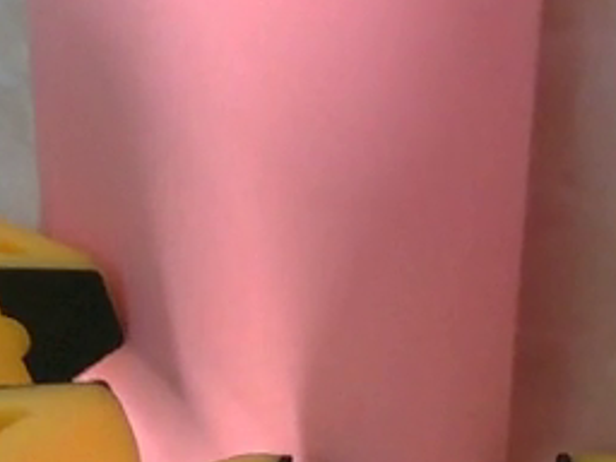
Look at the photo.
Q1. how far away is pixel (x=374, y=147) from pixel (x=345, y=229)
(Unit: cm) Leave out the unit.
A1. 1.1

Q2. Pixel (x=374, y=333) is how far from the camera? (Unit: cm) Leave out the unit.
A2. 11.1

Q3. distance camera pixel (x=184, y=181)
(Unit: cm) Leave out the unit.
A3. 12.9

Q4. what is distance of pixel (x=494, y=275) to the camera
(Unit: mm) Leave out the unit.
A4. 99

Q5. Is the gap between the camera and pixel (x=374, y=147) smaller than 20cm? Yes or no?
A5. Yes.

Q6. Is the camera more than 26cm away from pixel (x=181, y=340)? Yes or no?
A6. No.

